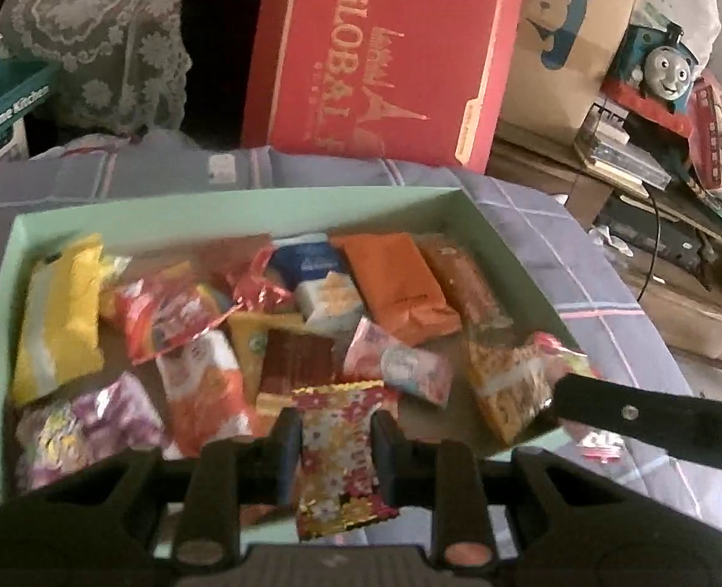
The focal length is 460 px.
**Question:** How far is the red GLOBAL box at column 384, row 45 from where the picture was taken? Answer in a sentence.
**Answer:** The red GLOBAL box at column 384, row 45 is at a depth of 20.9 in.

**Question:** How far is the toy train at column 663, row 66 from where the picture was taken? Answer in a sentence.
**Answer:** The toy train at column 663, row 66 is at a depth of 22.7 in.

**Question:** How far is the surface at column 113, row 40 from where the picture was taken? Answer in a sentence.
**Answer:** The surface at column 113, row 40 is at a depth of 27.3 in.

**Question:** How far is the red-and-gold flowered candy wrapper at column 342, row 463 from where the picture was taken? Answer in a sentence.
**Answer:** The red-and-gold flowered candy wrapper at column 342, row 463 is at a depth of 5.2 in.

